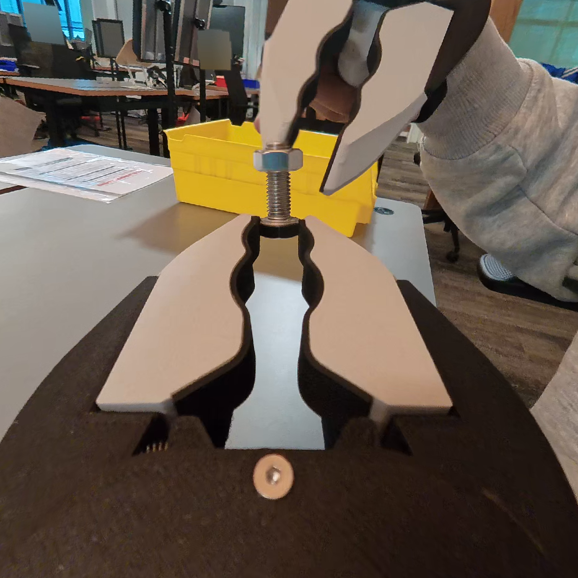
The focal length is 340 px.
The camera depth at the spot at pixel <521, 314> is 5.2 feet.
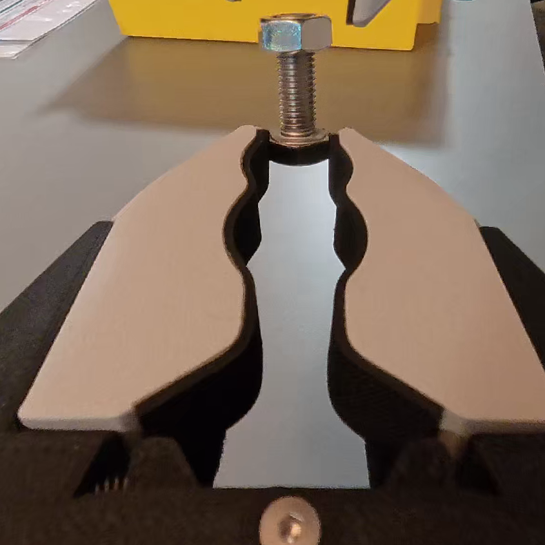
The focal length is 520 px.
The camera depth at the spot at pixel <83, 25> is 1.6 feet.
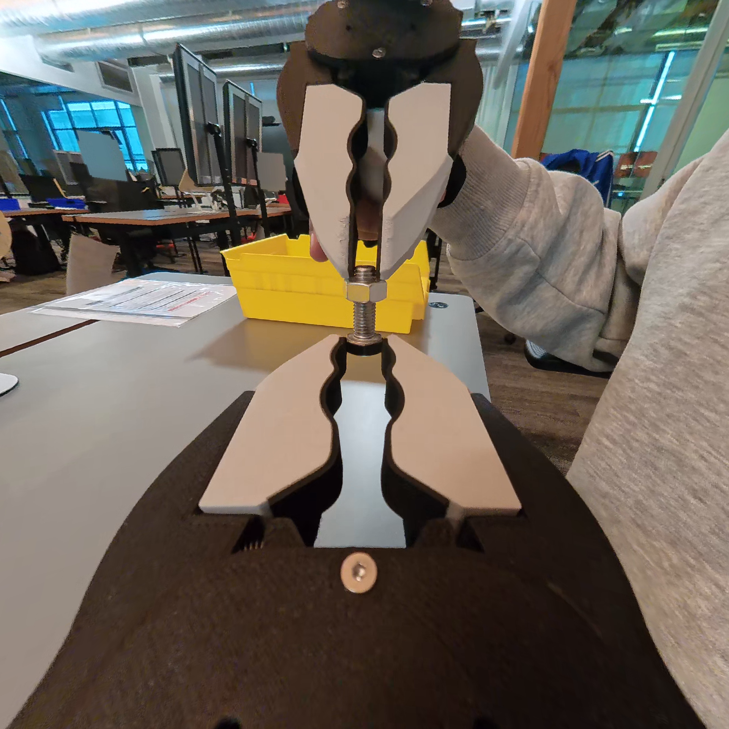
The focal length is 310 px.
The camera depth at the spot at pixel <149, 2> is 12.2 feet.
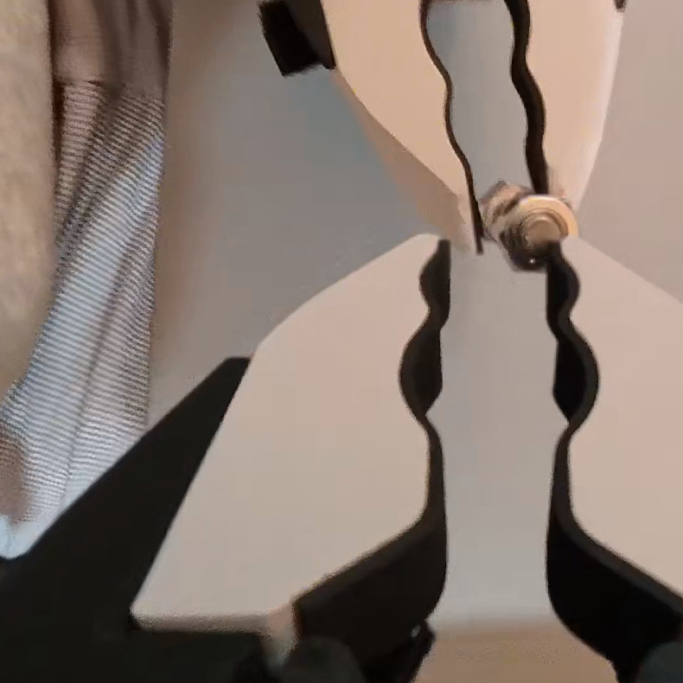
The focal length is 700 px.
The camera depth at the spot at pixel <158, 79> is 1.0 feet.
